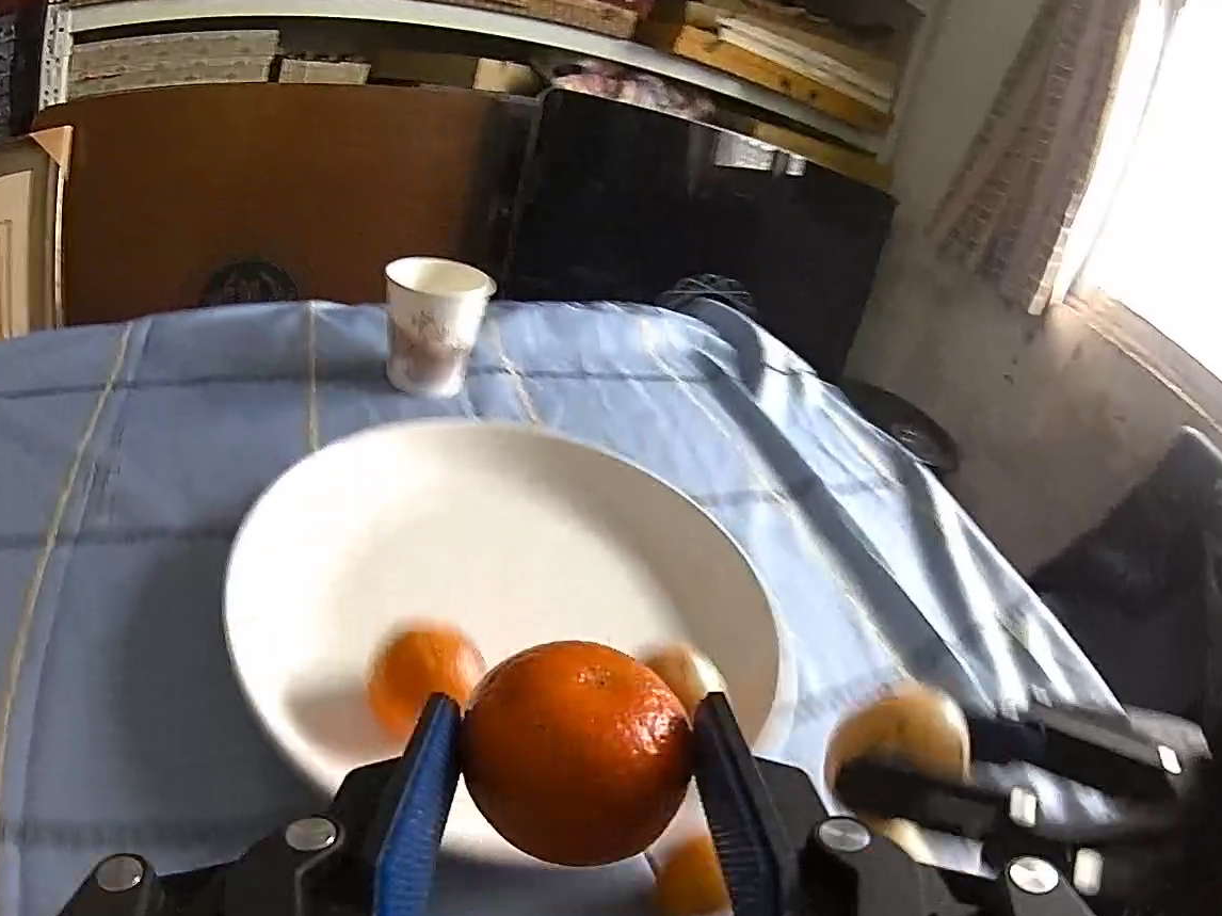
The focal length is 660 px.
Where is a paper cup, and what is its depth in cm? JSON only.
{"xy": [438, 301], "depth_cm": 39.7}
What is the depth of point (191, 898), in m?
0.062
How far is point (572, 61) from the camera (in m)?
1.075
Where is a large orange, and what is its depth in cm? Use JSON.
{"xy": [575, 753], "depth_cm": 10.4}
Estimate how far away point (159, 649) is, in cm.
24.8
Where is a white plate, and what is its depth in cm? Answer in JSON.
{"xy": [521, 536], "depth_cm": 35.6}
